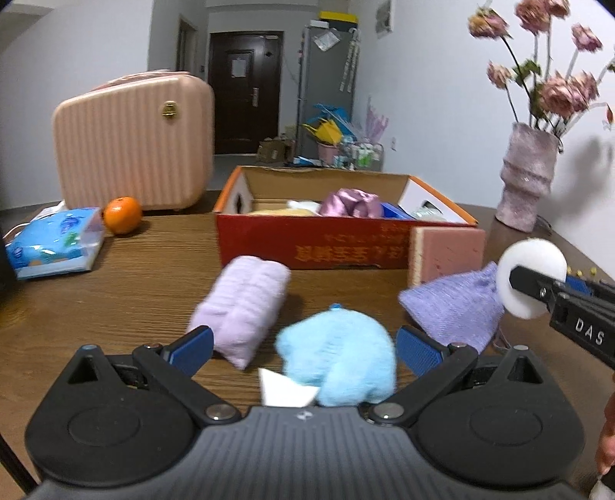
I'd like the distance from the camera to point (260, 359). about 21.9 cm
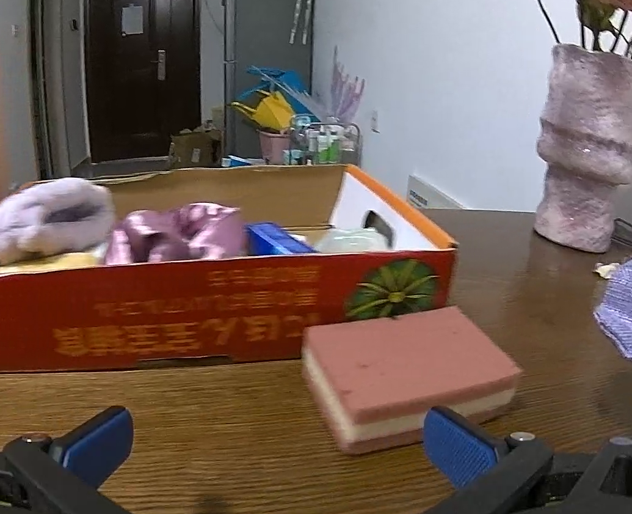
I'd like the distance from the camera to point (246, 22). about 257.2 cm
